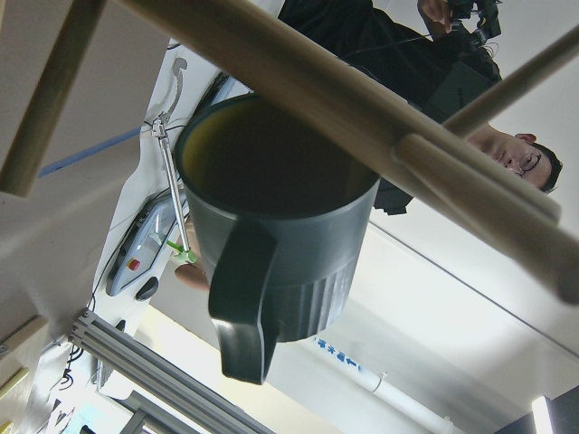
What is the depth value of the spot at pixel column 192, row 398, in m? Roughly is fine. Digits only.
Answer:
0.71
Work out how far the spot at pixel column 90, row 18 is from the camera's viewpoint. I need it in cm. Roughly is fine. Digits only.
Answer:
14
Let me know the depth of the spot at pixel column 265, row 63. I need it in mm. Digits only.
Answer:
138
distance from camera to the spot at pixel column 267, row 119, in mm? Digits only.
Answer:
179
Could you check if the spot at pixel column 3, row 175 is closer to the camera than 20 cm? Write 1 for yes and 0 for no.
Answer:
1
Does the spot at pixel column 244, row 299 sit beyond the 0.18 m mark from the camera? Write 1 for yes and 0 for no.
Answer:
0
